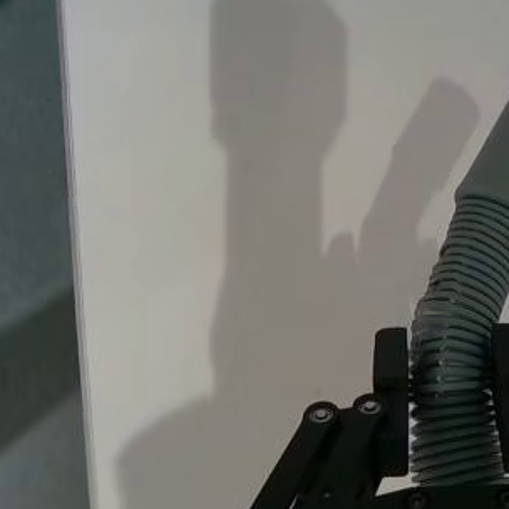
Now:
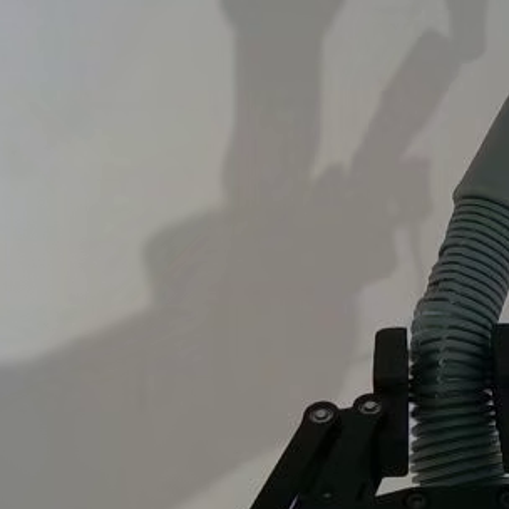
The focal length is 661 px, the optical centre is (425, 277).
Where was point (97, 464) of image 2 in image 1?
out of view
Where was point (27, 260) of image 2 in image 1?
[258, 341]
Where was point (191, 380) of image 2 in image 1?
hidden
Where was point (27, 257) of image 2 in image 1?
[257, 338]
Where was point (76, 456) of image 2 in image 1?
out of view
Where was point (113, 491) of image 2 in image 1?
out of view
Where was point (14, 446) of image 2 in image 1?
out of view
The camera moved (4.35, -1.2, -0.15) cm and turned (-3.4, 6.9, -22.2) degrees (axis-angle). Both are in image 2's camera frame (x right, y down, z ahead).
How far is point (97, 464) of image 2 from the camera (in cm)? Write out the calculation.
Same point in image 1: out of view, so can't triangulate
Depth by eye ≈ 21.3 cm
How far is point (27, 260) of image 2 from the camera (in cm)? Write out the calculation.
Same point in image 1: (258, 341)
Lens distortion: small
Corrected for the turn = (258, 341) rotated by (3.4, -6.9, 22.2) degrees = (168, 218)
Disparity in x = 168 - 27 = 141 px
Pixels from centre = 168 - 425 = -257 px
Depth = (focal length * move right - pixels from centre * move ahead) / disparity = (661 * 4.35 - (-257) * (-0.15)) / 141 = (2875.35 - 38.55) / 141 = 2836.8 / 141 = 20.1 cm
